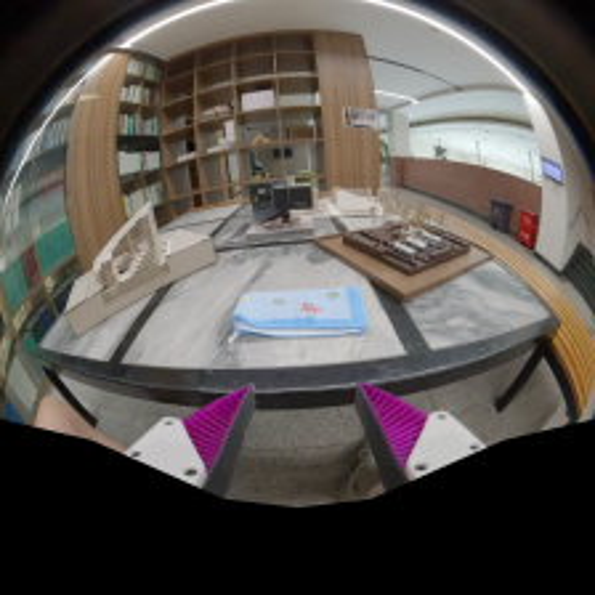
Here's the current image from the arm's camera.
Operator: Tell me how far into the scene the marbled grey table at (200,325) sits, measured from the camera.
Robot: 45.4 centimeters
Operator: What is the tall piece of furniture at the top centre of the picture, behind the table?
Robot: A wooden shelving unit
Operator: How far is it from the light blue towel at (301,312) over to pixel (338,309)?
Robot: 7.2 centimeters
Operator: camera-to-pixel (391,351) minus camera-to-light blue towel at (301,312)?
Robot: -9.0 centimeters
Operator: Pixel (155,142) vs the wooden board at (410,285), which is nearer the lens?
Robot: The wooden board at (410,285)
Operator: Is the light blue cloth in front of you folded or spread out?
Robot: The light blue cloth is folded.
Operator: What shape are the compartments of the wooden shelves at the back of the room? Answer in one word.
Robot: Rectangular
